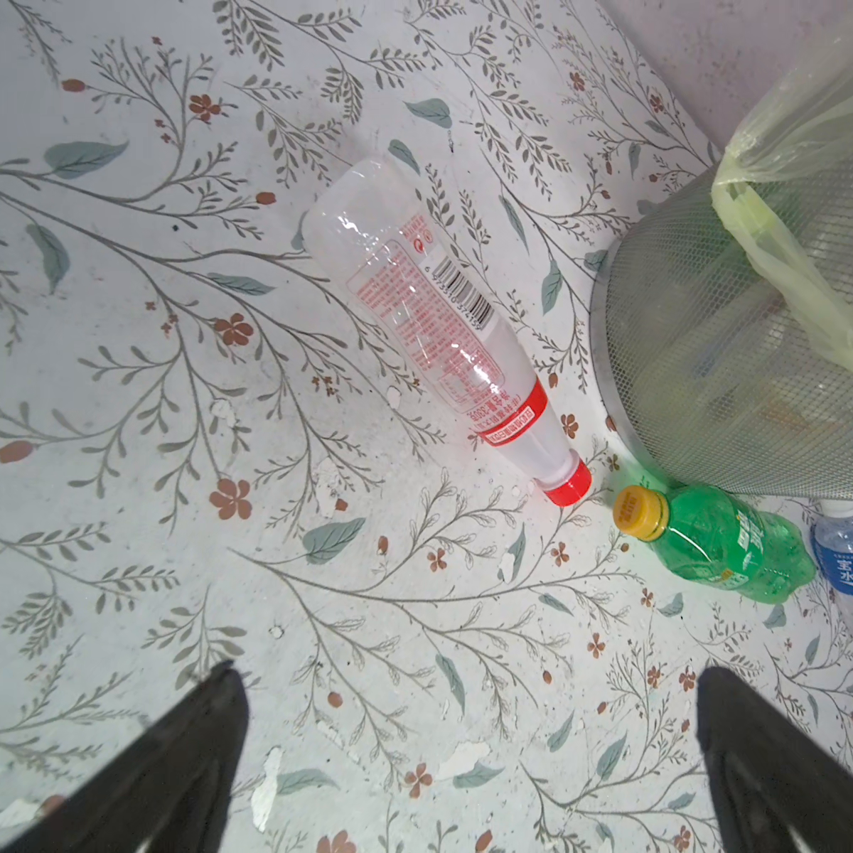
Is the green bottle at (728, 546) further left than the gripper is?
nope
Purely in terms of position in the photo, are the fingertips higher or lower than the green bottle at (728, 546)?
lower
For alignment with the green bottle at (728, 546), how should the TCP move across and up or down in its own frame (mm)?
right: 153 millimetres / down: 112 millimetres
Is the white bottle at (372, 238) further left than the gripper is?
yep
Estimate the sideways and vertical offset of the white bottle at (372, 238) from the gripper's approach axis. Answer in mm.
left: 47 millimetres / up: 62 millimetres
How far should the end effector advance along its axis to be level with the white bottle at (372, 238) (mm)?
152 millimetres
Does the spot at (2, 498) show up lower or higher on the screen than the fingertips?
higher
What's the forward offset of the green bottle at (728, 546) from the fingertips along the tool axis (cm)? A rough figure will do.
17 centimetres
